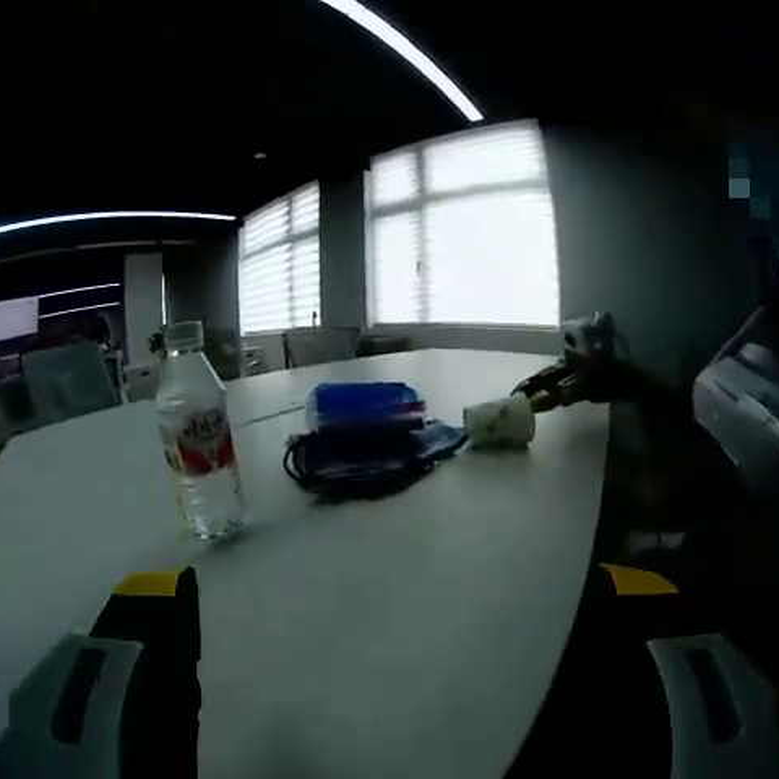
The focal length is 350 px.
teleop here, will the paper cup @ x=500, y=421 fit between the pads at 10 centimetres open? Yes
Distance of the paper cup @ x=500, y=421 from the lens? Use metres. 0.431
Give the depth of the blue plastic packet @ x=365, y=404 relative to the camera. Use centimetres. 41.8
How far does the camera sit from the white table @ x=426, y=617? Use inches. 7.0
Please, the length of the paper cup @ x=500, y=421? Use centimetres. 9.5
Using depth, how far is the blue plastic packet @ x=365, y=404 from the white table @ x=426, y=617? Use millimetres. 279
